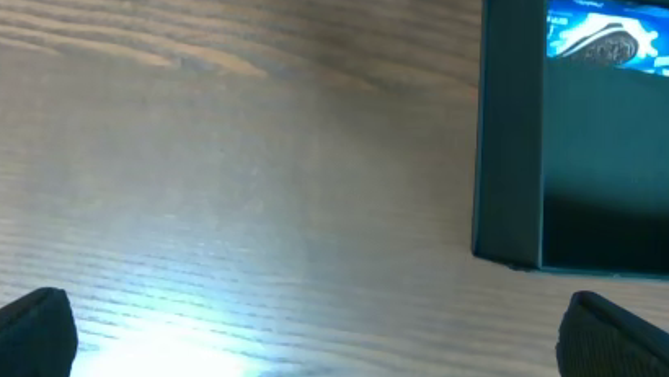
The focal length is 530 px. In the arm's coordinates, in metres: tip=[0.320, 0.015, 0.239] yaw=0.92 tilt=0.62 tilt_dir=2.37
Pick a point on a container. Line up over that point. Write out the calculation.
Container: at (651, 177)
Where the gripper would land: (274, 241)
Error right in the picture ≈ 0.257 m
Error up in the picture ≈ 0.045 m
Picture right, in the arm's axes = (cos(yaw), sin(yaw)) = (cos(0.92), sin(0.92)) = (0.606, 0.796)
Picture up, in the arm's axes = (-sin(yaw), cos(yaw)) = (-0.796, 0.606)
Move = error right * picture right + error up * picture up = 0.257 * (0.606, 0.796) + 0.045 * (-0.796, 0.606) = (0.120, 0.232) m
Goal = tip + move = (0.320, 0.015) + (0.120, 0.232) = (0.440, 0.247) m
Distance to move = sqrt(0.120^2 + 0.232^2) = 0.261 m
Lined up before moving (within 0.02 m)? 0.261 >= 0.02, so no
